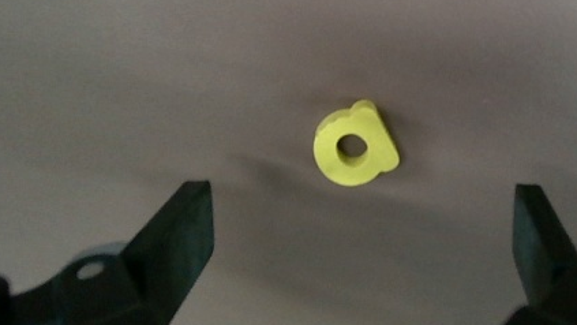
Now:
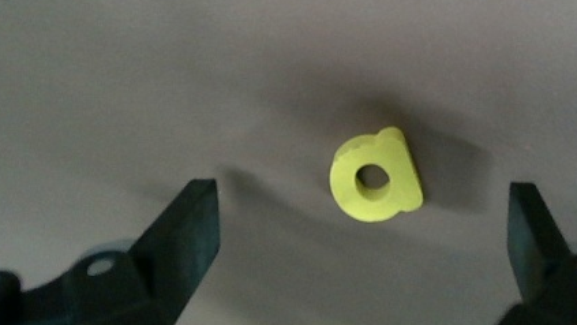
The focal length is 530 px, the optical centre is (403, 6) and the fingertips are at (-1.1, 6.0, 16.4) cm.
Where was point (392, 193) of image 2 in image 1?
[371, 157]
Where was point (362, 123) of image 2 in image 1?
[338, 99]
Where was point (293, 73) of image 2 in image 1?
[271, 63]
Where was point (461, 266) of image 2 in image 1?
[440, 218]
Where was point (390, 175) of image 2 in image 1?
[367, 142]
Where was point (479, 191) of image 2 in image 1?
[449, 147]
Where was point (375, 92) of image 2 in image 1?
[346, 70]
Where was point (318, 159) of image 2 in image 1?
[301, 135]
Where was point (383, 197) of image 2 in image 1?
[363, 162]
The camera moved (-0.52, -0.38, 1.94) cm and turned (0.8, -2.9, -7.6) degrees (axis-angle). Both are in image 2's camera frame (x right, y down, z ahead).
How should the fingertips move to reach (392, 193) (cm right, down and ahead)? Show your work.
Same point in image 1: (371, 157)
Lens distortion: small
Without the rotation = (371, 157) rotated by (-0.8, 2.9, 7.6) degrees = (378, 161)
Disparity in y = 161 − 193 = -32 px
Pixels from centre = 161 − 6 = 155 px
Depth = (focal length × move down − pixels from centre × move ahead) / disparity = (530 × (-0.38) − 155 × 1.94) / (-32) = (-201.4 − 300.7) / (-32) = -502.1 / (-32) = 15.7 cm
Right of the camera = (x − centre x) × depth / focal length = (392 − 403) × 15.7 / 530 = -0.3 cm
Down from the camera = (y − centre y) × depth / focal length = (193 − 6) × 15.7 / 530 = 5.5 cm
From the fingertips = (right, down, depth) − fingertips = (-0.3, 5.5, 15.7) − (-1.1, 6.0, 16.4) = (0.8, -0.5, -0.7) cm
Is that point where the fingertips would close? yes
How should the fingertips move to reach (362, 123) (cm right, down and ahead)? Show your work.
Same point in image 1: (338, 99)
Lens distortion: small
Without the rotation = (338, 99) rotated by (-0.8, 2.9, 7.6) degrees = (353, 98)
Disparity in y = 98 − 123 = -25 px
Pixels from centre = 98 − 6 = 92 px
Depth = (focal length × move down − pixels from centre × move ahead) / disparity = (530 × (-0.38) − 92 × 1.94) / (-25) = (-201.4 − 178.48) / (-25) = -379.88 / (-25) = 15.2 cm
Right of the camera = (x − centre x) × depth / focal length = (362 − 403) × 15.2 / 530 = -1.2 cm
Down from the camera = (y − centre y) × depth / focal length = (123 − 6) × 15.2 / 530 = 3.4 cm
From the fingertips = (right, down, depth) − fingertips = (-1.2, 3.4, 15.2) − (-1.1, 6.0, 16.4) = (-0.1, -2.6, -1.2) cm
Is that point where the fingertips would close? no
